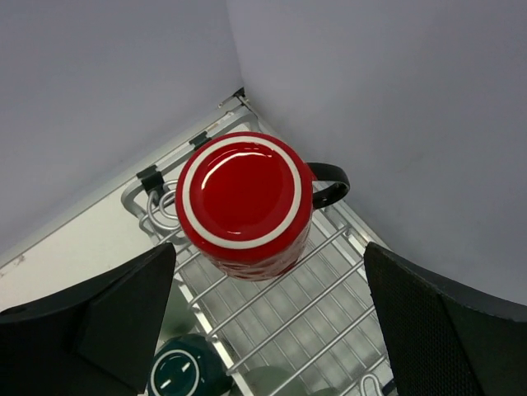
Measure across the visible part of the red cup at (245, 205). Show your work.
True size: about 8.1 cm
Edge pixels: (208, 257), (289, 147)
Size in the image = sqrt((289 - 208)^2 + (257 - 147)^2) = 137 px
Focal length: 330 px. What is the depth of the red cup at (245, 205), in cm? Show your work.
Distance from the camera = focal length * true size / size in the image = 330 * 8.1 / 137 = 19.5 cm
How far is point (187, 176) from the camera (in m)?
0.194
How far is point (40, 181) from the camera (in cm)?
50.8
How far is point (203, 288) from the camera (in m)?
0.493
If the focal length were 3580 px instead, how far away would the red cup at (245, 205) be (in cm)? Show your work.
Distance from the camera = focal length * true size / size in the image = 3580 * 8.1 / 137 = 211.7 cm
